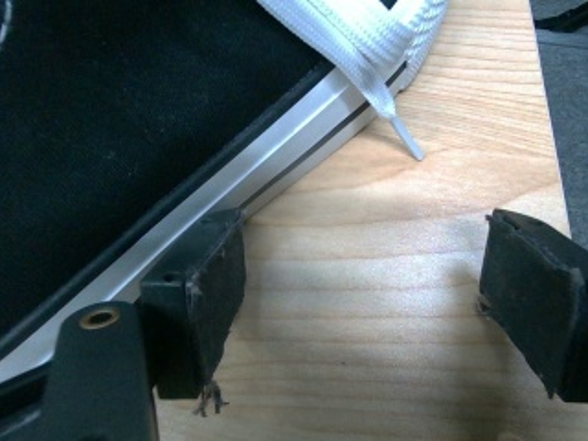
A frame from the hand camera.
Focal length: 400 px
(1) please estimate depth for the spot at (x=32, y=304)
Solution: Its depth is about 8.6 centimetres.
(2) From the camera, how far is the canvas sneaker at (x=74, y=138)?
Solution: Looks like 7.6 centimetres.
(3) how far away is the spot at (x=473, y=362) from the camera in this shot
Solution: That's 9.5 centimetres.
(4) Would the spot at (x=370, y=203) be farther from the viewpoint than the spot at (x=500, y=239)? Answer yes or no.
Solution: yes
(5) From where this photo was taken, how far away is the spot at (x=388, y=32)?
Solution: I'd say 10.5 centimetres.
